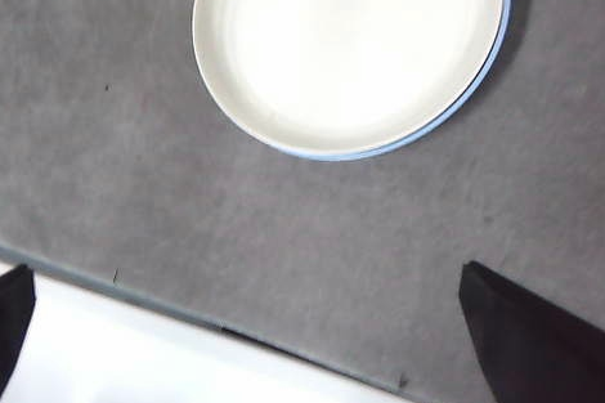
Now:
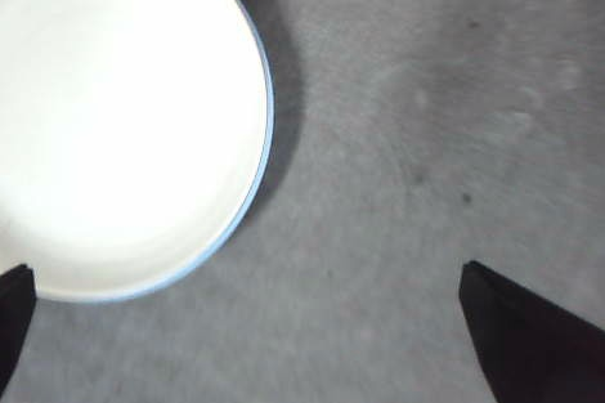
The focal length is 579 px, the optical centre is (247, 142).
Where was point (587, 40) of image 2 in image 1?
out of view
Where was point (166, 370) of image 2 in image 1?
[274, 180]
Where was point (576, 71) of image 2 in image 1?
out of view
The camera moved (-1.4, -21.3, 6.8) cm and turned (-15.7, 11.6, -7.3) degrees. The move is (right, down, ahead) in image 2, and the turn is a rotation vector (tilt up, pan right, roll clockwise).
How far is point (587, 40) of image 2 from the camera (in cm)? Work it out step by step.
Match in image 1: out of view, so can't triangulate
Depth by eye ≈ 27.6 cm
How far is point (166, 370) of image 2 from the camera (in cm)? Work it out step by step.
Match in image 1: (274, 180)
Lens distortion: small
Without the rotation = (274, 180) rotated by (15.7, -11.6, 7.3) degrees = (160, 14)
Parallax in y = 14 - 370 = -356 px
Pixels from centre = 14 - 142 = -128 px
Depth = (focal length * move down - pixels from centre * move ahead) / parallax = (579 * (-21.3) - (-128) * 6.8) / (-356) = (-12332.7 - (-870.4)) / (-356) = -11462.3 / (-356) = 32.2 cm
